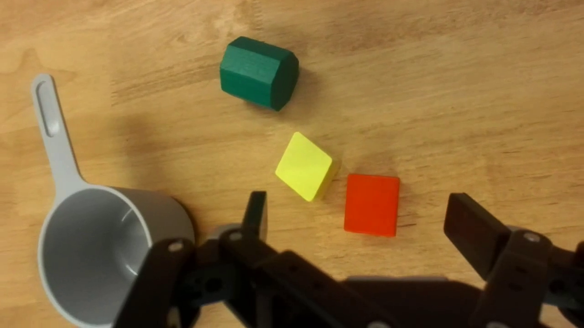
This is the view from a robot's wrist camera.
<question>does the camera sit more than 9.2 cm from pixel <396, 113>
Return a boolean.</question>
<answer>True</answer>
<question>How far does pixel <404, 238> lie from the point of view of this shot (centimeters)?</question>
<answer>Approx. 21 cm.</answer>
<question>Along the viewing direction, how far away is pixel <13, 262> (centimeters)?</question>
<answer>Approx. 30 cm.</answer>
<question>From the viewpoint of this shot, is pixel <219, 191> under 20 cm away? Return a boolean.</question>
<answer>False</answer>
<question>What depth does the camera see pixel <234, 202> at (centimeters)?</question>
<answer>Approx. 24 cm.</answer>
